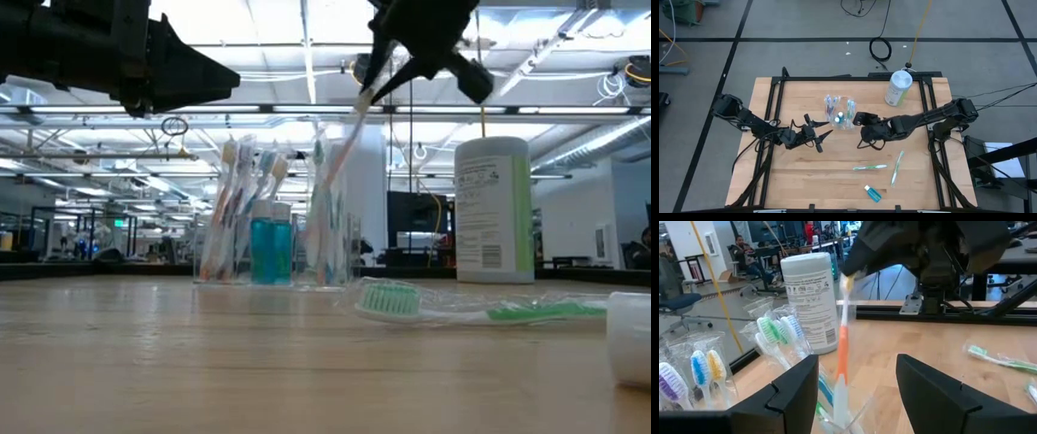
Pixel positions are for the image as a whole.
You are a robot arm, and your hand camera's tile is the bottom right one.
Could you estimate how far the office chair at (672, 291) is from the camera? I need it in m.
3.076
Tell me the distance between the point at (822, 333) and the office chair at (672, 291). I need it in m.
3.559
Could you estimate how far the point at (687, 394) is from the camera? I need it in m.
0.176
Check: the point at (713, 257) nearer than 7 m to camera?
yes
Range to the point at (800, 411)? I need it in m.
0.072
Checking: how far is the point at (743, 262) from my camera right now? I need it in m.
4.831
